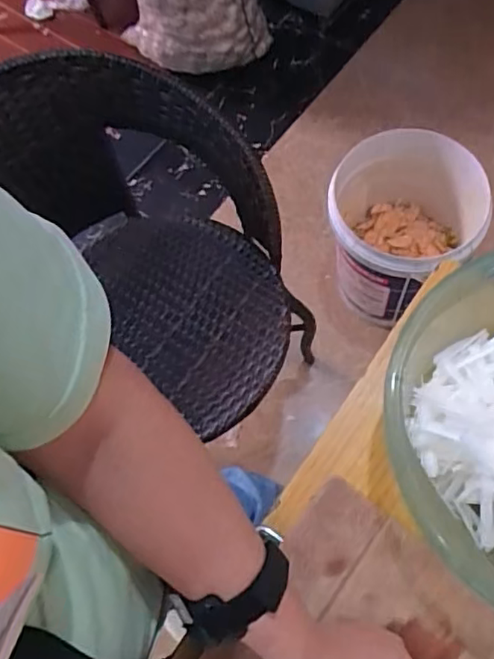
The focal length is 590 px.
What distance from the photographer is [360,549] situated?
0.492 metres

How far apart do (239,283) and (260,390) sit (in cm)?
19.2

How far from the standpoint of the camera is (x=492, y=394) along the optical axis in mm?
506

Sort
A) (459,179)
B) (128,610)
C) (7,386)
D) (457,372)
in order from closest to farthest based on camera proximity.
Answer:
(7,386) → (128,610) → (457,372) → (459,179)

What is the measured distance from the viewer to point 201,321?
992mm

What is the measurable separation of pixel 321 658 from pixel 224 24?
4.854 ft

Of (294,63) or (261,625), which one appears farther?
(294,63)

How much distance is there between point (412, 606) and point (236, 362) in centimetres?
53.3

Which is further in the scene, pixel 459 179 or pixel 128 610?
pixel 459 179

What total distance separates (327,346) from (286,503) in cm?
86.5

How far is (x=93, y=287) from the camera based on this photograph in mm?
335

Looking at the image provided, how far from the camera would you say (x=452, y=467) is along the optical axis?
1.578 feet

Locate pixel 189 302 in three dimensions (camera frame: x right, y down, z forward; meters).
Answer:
(-0.095, -0.046, 1.007)

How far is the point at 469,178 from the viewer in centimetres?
108.7

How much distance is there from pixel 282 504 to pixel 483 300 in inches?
10.74

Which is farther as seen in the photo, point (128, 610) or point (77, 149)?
point (77, 149)

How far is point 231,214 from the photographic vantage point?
5.063ft

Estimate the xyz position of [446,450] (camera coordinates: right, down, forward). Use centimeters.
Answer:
(16.6, 10.0, 47.9)

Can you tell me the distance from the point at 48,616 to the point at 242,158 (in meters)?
0.720

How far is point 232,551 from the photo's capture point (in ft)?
1.227

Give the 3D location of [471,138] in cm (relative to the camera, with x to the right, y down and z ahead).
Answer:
(60.0, -50.8, 149.5)

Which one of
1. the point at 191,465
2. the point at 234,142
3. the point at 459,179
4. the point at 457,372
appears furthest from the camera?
the point at 459,179

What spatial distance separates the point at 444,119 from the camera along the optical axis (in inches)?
58.87
